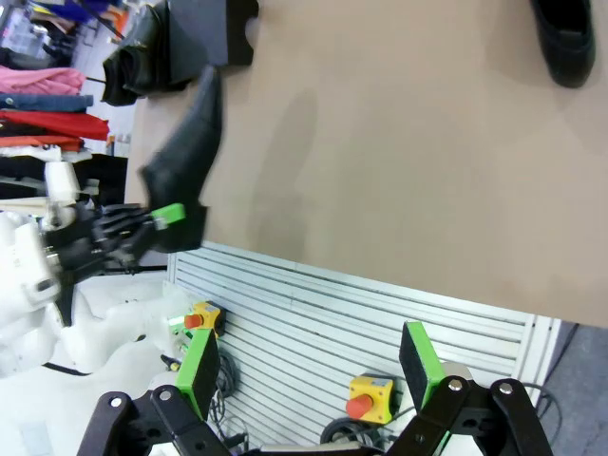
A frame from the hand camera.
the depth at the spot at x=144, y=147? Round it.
Roughly 0.90 meters.

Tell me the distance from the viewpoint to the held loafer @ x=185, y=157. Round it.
Roughly 0.43 meters.

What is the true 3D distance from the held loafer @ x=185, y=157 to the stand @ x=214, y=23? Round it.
Roughly 0.36 meters.

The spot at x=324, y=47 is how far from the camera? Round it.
Roughly 0.53 meters.

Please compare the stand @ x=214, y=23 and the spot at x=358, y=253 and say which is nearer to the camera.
The spot at x=358, y=253.

